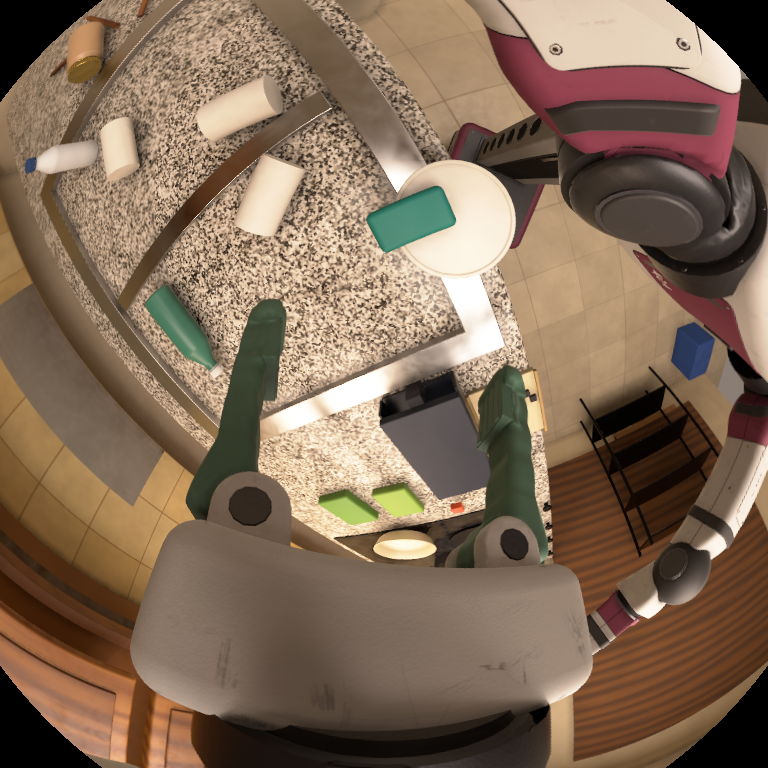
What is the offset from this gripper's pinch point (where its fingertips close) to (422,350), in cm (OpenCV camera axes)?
(6.4, -4.5, 36.5)

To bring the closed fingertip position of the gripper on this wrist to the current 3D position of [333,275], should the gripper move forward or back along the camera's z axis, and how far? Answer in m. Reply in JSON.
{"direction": "forward", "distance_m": 0.308}

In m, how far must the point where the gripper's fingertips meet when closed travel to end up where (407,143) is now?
0.354

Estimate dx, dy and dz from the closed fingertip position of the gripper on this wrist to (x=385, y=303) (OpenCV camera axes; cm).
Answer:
(-0.1, -12.2, 33.5)

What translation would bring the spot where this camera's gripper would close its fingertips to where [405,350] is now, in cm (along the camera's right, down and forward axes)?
(3.6, -4.8, 39.0)

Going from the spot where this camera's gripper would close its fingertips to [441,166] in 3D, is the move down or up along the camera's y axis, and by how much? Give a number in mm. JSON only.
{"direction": "up", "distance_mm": 237}

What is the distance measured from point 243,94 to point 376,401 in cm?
60.3

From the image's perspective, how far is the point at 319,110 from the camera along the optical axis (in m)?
0.268

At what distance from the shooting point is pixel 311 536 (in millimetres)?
1479

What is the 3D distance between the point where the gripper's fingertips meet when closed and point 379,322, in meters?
0.370

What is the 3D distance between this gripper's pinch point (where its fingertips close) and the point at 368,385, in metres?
0.421

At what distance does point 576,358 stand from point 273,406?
68.70 inches

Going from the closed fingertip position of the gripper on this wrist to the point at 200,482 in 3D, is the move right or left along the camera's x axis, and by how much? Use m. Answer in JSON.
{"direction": "left", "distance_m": 0.045}

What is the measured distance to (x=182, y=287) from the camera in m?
0.453

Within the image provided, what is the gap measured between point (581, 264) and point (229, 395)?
168.0cm

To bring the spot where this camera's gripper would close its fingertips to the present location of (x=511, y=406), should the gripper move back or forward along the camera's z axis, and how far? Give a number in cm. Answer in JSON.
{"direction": "back", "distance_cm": 2.4}

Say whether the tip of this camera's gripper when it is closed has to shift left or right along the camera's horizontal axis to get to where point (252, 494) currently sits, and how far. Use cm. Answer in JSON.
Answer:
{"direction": "left", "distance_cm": 3.1}

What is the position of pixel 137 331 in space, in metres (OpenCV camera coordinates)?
(-0.595, -0.127, 0.505)

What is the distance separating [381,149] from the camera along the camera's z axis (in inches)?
11.88

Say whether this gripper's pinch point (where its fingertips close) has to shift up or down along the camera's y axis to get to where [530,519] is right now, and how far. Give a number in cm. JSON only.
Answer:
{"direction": "down", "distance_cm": 5.3}
